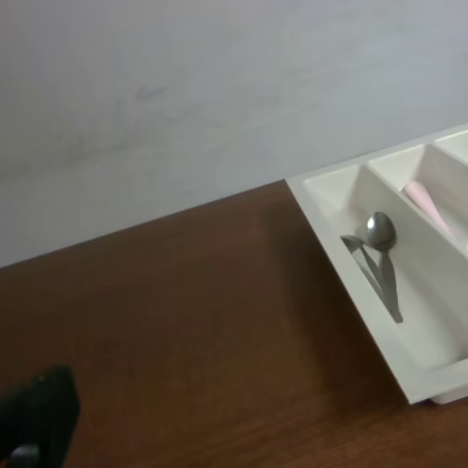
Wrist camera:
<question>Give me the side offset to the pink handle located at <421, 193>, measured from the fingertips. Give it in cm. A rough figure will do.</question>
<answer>right by 16 cm</answer>
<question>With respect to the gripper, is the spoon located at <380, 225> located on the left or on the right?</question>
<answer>right</answer>
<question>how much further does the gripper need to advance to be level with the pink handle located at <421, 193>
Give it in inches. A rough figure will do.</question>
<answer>roughly 15 in</answer>
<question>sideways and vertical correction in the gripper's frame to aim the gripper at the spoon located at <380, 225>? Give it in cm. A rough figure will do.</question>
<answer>right by 10 cm and down by 11 cm</answer>
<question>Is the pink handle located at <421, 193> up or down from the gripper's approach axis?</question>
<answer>down</answer>
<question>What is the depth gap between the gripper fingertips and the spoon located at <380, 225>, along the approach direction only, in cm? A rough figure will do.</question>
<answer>roughly 32 cm</answer>
